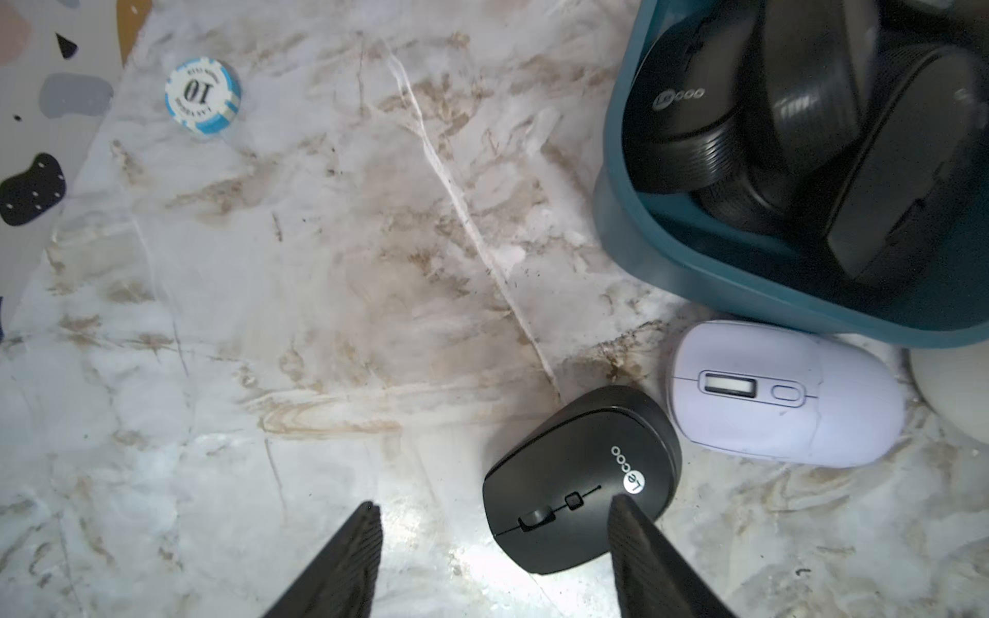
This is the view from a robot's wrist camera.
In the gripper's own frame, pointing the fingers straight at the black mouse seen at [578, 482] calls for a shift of 3.9 centimetres right and 4.0 centimetres down.
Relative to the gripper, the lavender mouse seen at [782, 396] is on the right.
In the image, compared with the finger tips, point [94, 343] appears higher.
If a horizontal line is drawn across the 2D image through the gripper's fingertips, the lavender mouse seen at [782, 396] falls above it.
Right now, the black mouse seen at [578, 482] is 7.1 centimetres from the gripper tips.
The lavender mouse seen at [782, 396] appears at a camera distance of 14.7 centimetres.
